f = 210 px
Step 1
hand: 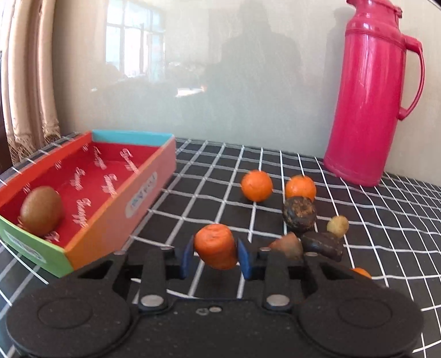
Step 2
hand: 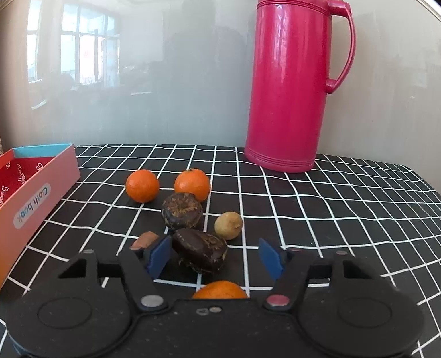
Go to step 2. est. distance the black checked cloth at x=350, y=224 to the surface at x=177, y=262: 20 cm
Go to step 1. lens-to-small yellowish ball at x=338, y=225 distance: 20 cm
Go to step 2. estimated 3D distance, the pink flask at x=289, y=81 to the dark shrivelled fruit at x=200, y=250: 27 cm
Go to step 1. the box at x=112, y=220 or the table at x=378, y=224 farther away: the table
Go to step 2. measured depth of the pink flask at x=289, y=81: 28 cm
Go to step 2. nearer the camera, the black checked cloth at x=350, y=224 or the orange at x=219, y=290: the orange
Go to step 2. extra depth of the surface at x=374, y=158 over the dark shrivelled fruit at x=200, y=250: 30 cm
